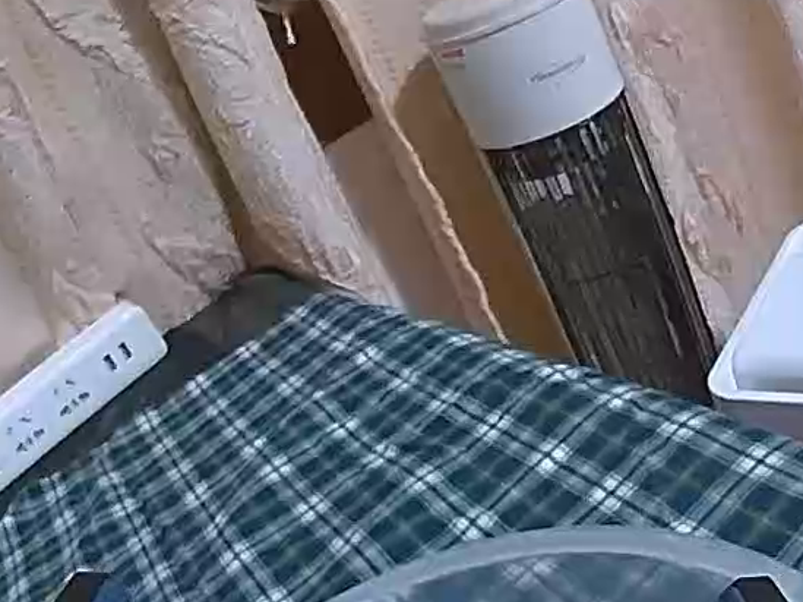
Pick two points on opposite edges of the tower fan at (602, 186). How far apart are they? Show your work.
Physical span ~ 11.3 cm
Opposite edges: (512, 221), (651, 167)
Span in the image = sqrt((651 - 512)**2 + (221 - 167)**2) = 149 px
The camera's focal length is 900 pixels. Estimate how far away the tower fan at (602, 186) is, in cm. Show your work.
Depth = focal length * physical span / span in the image = 900 * 11.3 / 149 = 68.3 cm
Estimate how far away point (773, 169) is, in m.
0.848
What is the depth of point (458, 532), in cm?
32.6
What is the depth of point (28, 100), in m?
0.543
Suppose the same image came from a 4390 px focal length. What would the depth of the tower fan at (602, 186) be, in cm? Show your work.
Depth = focal length * physical span / span in the image = 4390 * 11.3 / 149 = 332.9 cm
